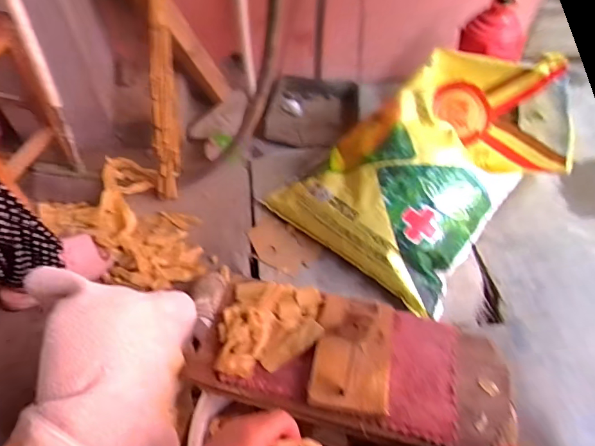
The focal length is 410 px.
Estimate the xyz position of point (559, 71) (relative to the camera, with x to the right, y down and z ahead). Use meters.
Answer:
(0.492, -0.285, 0.771)

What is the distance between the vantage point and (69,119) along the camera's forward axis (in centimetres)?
101.7

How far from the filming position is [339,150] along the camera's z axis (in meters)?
0.99

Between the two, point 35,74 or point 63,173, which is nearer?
point 35,74

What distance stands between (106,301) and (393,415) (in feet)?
1.14

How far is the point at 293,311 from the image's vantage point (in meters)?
0.55

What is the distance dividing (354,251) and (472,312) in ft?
1.01

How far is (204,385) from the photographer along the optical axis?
0.51 metres

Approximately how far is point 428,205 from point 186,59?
0.75 meters

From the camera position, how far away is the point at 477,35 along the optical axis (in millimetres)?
979

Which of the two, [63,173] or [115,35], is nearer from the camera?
[63,173]

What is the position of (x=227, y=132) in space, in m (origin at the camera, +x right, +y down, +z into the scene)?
(-0.197, -0.254, 1.152)

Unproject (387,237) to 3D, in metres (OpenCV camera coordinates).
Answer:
(0.183, 0.030, 0.843)

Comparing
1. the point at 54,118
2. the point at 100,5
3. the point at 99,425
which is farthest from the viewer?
the point at 100,5

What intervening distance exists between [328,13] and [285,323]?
88.9 cm

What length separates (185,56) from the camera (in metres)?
1.11

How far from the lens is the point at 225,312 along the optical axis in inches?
21.61

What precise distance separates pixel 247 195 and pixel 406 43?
651 mm

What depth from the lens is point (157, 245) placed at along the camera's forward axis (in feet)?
3.14

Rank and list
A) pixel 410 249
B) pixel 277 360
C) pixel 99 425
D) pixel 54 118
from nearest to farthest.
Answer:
pixel 99 425 → pixel 277 360 → pixel 410 249 → pixel 54 118

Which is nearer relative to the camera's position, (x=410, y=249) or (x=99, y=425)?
(x=99, y=425)

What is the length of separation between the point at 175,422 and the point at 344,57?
3.294ft

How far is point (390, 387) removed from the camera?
1.640ft
